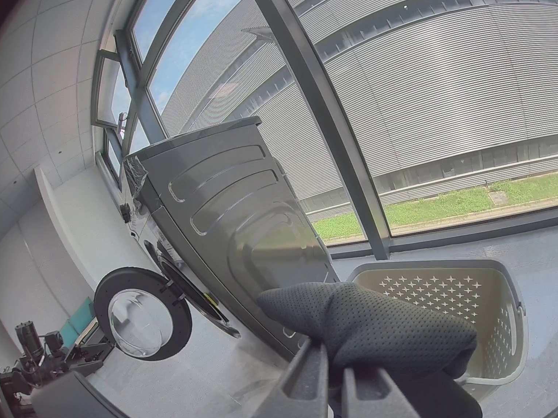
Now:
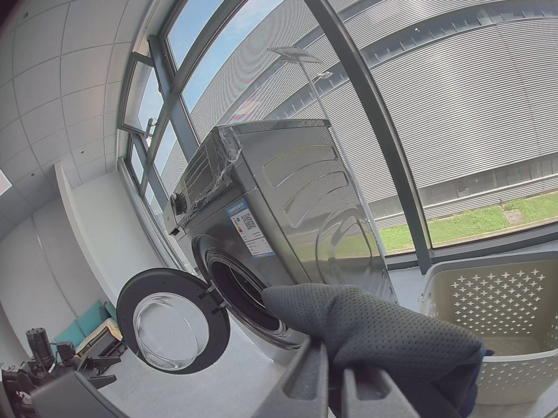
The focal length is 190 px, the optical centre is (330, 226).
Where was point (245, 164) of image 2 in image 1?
[150, 186]
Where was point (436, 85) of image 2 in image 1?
[388, 67]
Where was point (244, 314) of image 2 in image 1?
[198, 305]
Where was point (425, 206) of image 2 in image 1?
[381, 195]
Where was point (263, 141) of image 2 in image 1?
[170, 159]
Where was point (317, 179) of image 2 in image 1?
[233, 184]
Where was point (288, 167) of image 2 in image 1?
[197, 179]
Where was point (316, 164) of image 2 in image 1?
[234, 168]
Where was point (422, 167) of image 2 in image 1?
[375, 155]
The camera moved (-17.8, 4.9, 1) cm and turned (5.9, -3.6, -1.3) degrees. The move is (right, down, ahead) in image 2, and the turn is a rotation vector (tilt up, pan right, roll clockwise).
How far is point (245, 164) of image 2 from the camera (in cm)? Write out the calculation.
In image 1: (150, 186)
Lens distortion: too large to triangulate
Depth by eye ≈ 28.7 cm
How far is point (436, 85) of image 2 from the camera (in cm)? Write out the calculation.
In image 1: (388, 67)
Lens distortion: too large to triangulate
Depth by eye ≈ 64.1 cm
